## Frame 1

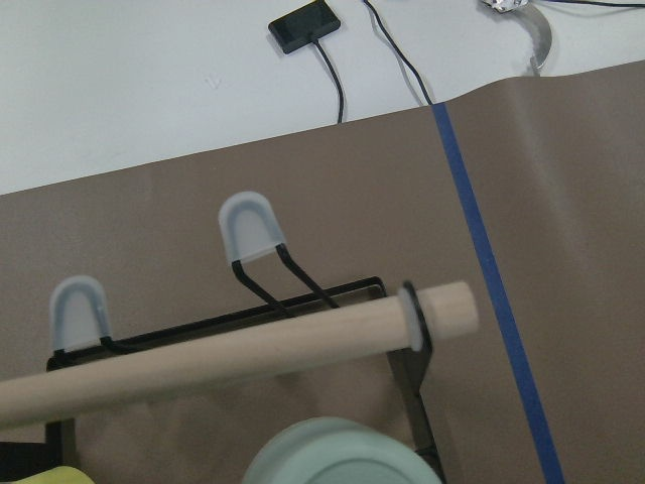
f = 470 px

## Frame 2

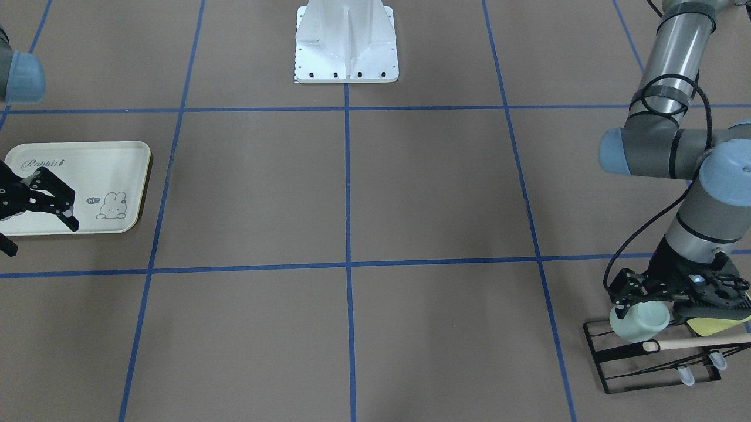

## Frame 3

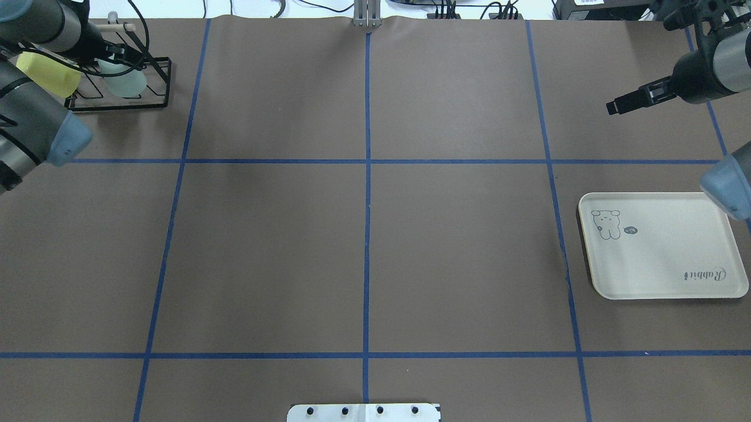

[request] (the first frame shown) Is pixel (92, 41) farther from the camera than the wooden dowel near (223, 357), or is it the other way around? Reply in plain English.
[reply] Pixel (92, 41) is further.
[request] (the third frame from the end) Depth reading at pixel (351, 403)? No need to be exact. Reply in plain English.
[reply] Its depth is about 11 inches.
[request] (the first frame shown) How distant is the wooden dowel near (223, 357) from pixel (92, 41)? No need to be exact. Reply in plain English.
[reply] The distance is about 24 inches.
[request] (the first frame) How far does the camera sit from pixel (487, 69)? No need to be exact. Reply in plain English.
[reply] Depth: 20 inches.
